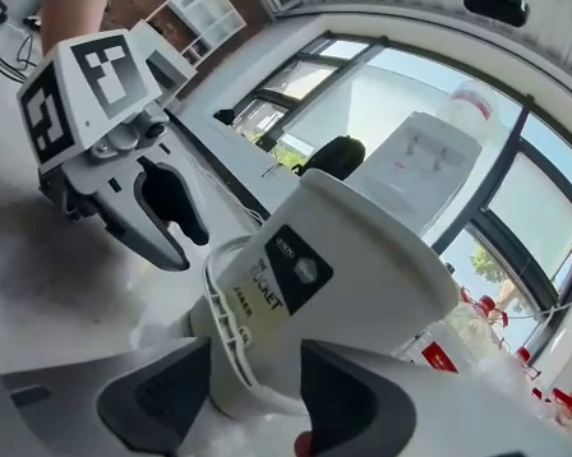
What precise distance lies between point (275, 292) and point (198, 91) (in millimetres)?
3444

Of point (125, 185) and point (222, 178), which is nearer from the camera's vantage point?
point (125, 185)

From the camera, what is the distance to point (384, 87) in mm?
1584

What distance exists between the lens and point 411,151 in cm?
61.9

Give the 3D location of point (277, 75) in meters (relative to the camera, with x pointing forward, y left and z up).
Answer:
(2.255, 0.047, 2.040)

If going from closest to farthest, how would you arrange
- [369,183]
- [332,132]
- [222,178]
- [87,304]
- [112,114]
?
[112,114], [87,304], [369,183], [222,178], [332,132]

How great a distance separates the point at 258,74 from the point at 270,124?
0.864 meters

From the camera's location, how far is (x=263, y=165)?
1.318m

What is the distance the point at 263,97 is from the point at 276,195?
176.3cm

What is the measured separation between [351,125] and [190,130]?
1762 mm

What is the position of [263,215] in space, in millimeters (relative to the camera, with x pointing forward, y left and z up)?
(1167, 134, 83)

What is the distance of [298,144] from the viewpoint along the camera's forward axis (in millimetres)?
1740

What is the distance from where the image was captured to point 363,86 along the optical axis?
5.535 feet

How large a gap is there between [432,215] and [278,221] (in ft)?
1.917

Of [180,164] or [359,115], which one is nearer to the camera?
[180,164]

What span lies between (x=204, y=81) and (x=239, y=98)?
982 millimetres

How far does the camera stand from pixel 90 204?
9.0 cm

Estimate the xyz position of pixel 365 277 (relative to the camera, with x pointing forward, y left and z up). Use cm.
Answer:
(11.3, -4.9, -2.9)

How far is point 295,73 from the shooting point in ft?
7.372

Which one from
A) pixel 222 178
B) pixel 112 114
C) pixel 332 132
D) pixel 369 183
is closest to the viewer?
pixel 112 114

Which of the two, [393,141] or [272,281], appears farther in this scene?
[393,141]

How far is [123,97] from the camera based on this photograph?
88 millimetres

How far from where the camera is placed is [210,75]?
253.4 cm
